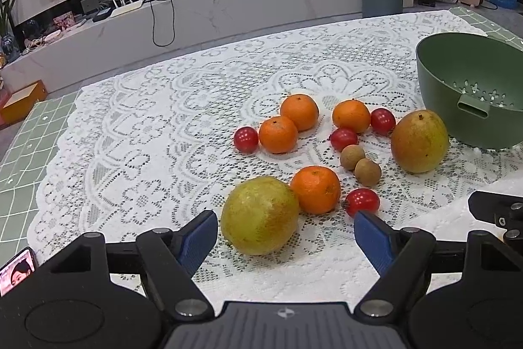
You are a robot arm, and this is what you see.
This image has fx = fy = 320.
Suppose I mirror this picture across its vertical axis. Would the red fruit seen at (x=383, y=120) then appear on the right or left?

left

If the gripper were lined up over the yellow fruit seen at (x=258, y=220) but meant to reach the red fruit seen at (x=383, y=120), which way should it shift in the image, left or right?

right

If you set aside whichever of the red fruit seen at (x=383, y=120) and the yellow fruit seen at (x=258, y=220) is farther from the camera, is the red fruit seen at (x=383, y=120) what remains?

no

